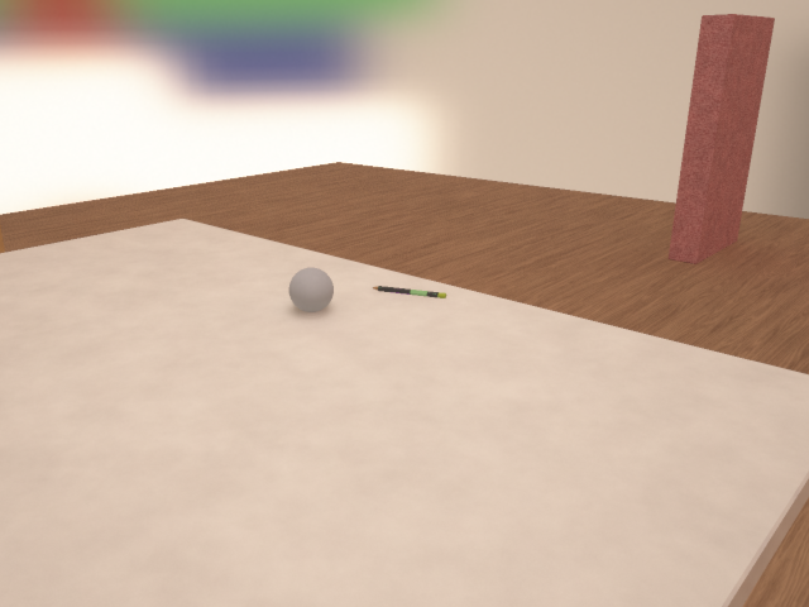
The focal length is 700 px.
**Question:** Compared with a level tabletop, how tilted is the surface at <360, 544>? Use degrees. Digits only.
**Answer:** 0

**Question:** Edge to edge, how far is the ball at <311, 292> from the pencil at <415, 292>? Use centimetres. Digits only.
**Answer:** 8

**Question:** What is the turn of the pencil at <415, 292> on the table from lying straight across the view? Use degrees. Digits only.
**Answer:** 18

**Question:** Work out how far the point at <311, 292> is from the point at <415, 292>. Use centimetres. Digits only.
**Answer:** 15

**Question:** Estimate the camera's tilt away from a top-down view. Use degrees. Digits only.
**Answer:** 71

